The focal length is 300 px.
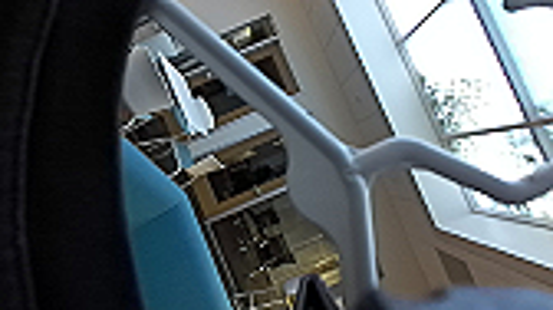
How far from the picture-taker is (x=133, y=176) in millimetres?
1050

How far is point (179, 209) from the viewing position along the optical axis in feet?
4.454

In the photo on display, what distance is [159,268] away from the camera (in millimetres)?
1297

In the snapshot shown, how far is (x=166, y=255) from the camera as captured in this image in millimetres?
1309

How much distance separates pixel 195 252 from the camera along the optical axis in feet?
4.398

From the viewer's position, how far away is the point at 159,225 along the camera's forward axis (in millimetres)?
1327
